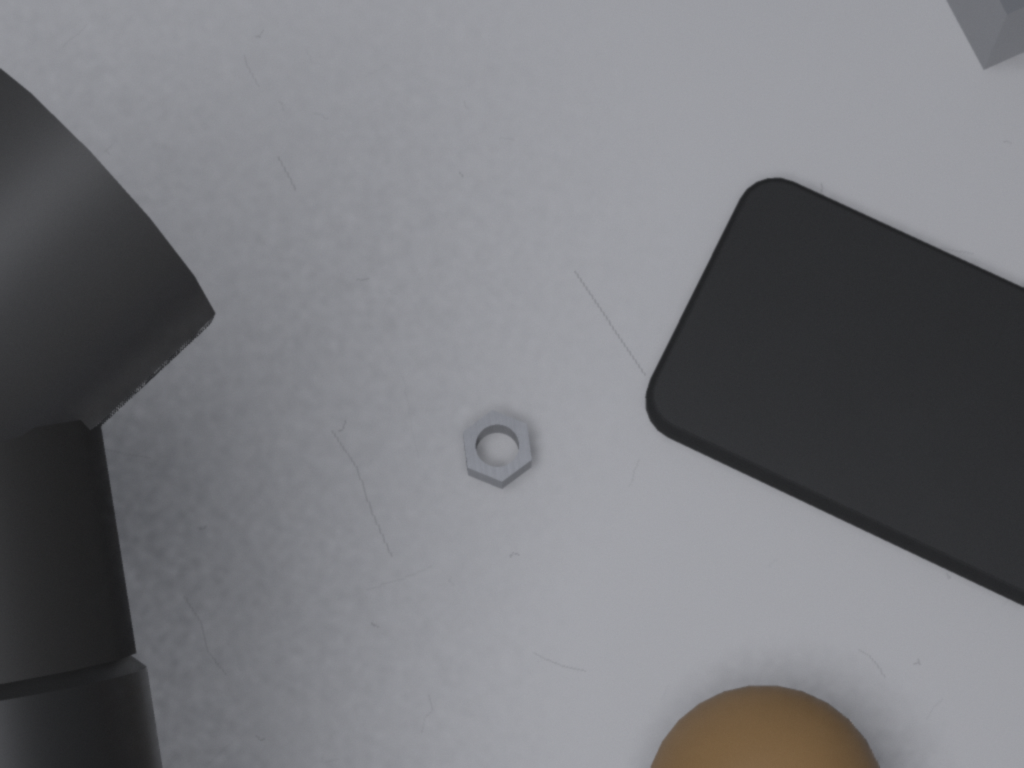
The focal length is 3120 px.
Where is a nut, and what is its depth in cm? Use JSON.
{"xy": [491, 427], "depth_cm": 77.8}
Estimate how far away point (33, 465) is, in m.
0.589
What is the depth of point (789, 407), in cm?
77.8
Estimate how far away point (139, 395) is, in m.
0.787
